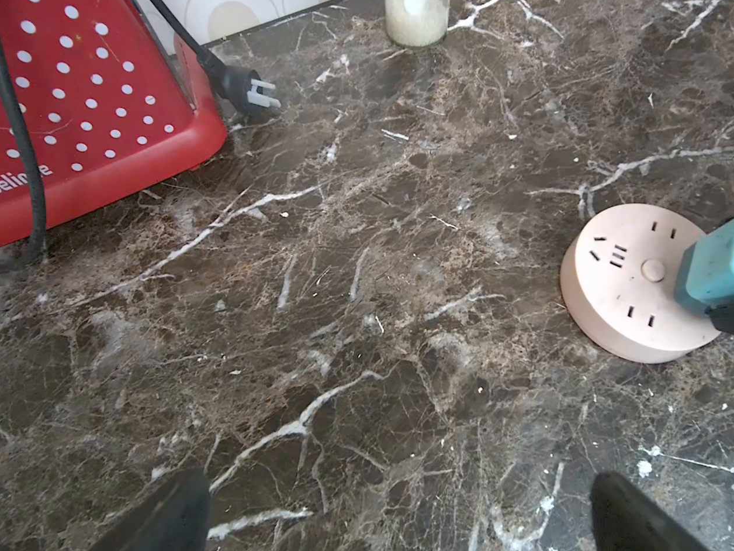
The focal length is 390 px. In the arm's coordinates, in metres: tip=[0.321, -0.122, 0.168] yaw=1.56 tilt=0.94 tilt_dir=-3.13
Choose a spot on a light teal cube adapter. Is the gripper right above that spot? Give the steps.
Light teal cube adapter: pixel (730, 266)
Where the gripper would land: (407, 487)
Gap right in the picture ≈ 0.173 m
Gap up in the picture ≈ 0.095 m
Picture right, in the arm's axes = (cos(yaw), sin(yaw)) = (cos(1.56), sin(1.56)) = (0.011, 1.000)
Picture up, in the arm's axes = (-sin(yaw), cos(yaw)) = (-1.000, 0.011)
Move = gap right · picture right + gap up · picture up = 0.173 · (0.011, 1.000) + 0.095 · (-1.000, 0.011) = (-0.093, 0.174) m
New position = tip + move = (0.321, -0.122) + (-0.093, 0.174) = (0.228, 0.052) m
Length of the move = √((-0.093)² + 0.174²) = 0.197 m
Lined up (within 0.02 m)? 0.197 ≥ 0.02, so no
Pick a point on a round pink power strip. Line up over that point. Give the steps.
Round pink power strip: pixel (621, 261)
Where the gripper would land: (407, 487)
Gap right in the picture ≈ 0.147 m
Gap up in the picture ≈ 0.125 m
Picture right, in the arm's axes = (cos(yaw), sin(yaw)) = (cos(1.56), sin(1.56)) = (0.011, 1.000)
Picture up, in the arm's axes = (-sin(yaw), cos(yaw)) = (-1.000, 0.011)
Move = gap right · picture right + gap up · picture up = 0.147 · (0.011, 1.000) + 0.125 · (-1.000, 0.011) = (-0.123, 0.148) m
New position = tip + move = (0.321, -0.122) + (-0.123, 0.148) = (0.198, 0.026) m
Length of the move = √((-0.123)² + 0.148²) = 0.192 m
Lined up before the move (within 0.02 m)? 0.192 ≥ 0.02, so no
